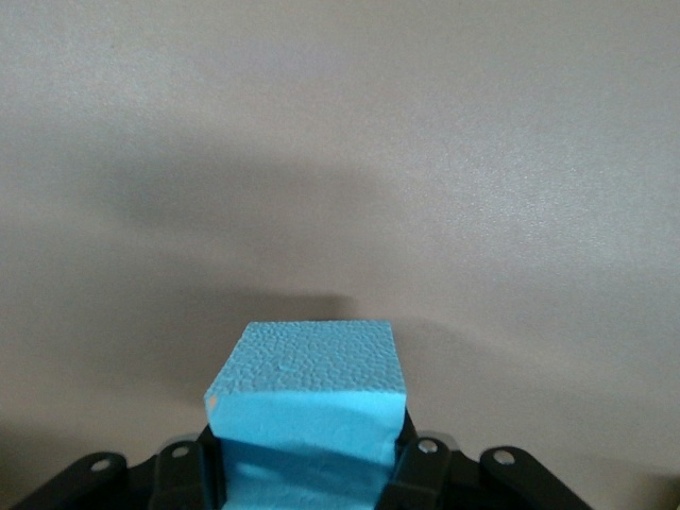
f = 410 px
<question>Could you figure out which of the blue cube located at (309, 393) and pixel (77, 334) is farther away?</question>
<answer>pixel (77, 334)</answer>
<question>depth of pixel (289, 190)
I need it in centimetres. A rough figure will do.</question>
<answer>20 cm</answer>
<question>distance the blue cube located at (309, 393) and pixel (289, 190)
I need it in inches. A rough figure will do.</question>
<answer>4 in</answer>
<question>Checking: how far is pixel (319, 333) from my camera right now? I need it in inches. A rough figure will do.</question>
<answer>6 in</answer>
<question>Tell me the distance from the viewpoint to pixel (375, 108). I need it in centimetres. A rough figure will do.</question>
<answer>19 cm</answer>
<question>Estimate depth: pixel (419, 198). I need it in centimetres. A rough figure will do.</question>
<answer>20 cm</answer>
